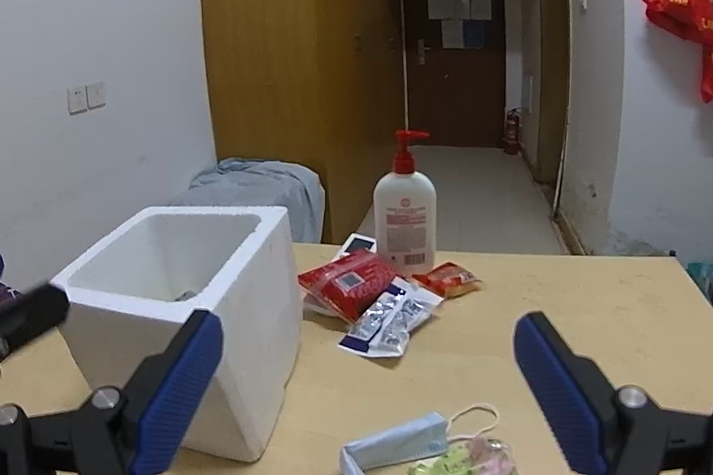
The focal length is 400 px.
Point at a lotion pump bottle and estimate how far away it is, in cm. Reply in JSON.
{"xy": [404, 198], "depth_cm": 50.2}
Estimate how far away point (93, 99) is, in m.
1.118
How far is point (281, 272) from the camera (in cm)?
35.1
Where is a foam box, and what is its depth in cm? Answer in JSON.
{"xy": [172, 262], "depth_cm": 39.7}
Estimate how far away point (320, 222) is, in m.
1.807
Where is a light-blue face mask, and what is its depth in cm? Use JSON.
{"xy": [426, 436], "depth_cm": 27.8}
